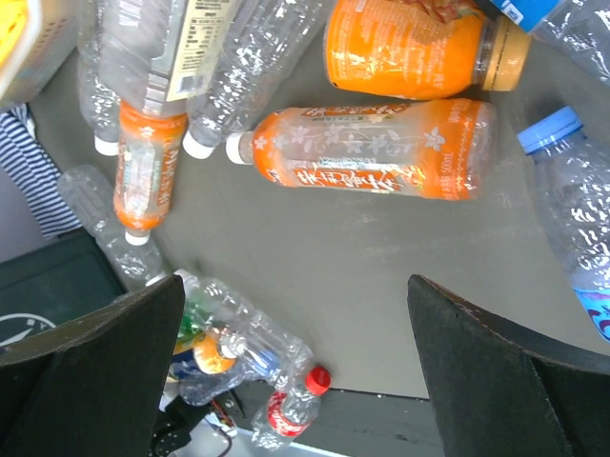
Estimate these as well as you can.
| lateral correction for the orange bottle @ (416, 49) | right |
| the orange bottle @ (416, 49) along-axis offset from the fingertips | 13.4 cm |
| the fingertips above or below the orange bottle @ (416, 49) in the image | below |
